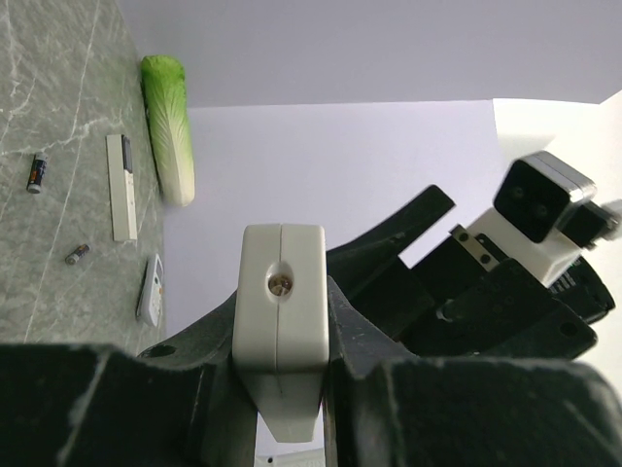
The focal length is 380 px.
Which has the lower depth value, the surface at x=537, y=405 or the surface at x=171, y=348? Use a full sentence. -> Between the surface at x=537, y=405 and the surface at x=171, y=348, the one more in the foreground is the surface at x=537, y=405.
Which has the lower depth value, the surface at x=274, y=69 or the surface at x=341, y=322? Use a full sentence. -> Between the surface at x=274, y=69 and the surface at x=341, y=322, the one more in the foreground is the surface at x=341, y=322.
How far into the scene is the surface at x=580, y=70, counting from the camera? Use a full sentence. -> The surface at x=580, y=70 has a depth from the camera of 969 millimetres.
